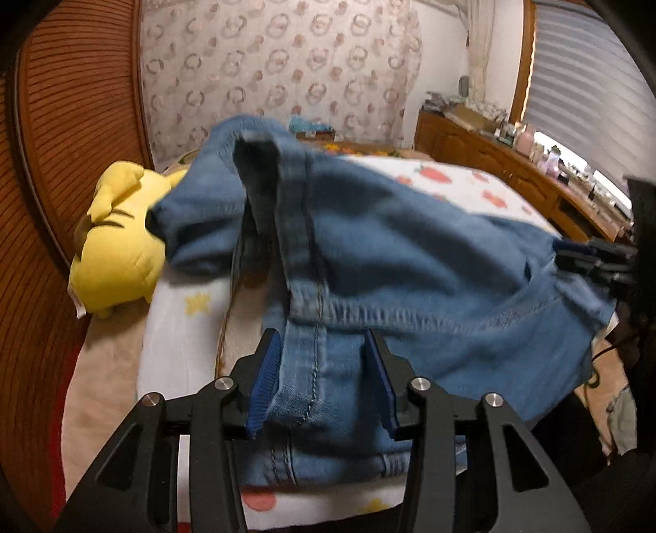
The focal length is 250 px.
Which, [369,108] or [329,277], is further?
[369,108]

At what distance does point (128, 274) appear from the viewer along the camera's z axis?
354 mm

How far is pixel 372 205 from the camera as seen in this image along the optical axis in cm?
14.7

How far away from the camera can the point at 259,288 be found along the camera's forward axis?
5.97 inches

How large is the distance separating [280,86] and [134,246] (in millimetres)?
1855

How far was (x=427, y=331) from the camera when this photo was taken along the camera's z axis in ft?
0.457

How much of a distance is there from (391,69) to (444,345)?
2.318 m

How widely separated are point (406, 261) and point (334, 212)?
5.1cm

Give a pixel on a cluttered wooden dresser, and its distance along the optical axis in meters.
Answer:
(492, 160), 1.293 meters

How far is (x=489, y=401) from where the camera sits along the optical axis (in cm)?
6.3

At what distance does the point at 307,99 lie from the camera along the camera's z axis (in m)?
1.680

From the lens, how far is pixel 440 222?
15.5 centimetres

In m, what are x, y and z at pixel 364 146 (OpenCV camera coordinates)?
(0.264, -0.788, 1.389)

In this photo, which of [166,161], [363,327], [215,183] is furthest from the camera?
[166,161]

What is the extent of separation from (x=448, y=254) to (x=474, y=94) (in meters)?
2.368

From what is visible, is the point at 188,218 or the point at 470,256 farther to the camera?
the point at 188,218

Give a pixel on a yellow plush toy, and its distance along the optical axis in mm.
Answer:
(119, 246), 341 mm

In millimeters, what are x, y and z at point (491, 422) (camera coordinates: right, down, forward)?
(52, 44, 54)

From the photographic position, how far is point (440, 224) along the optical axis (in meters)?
0.154
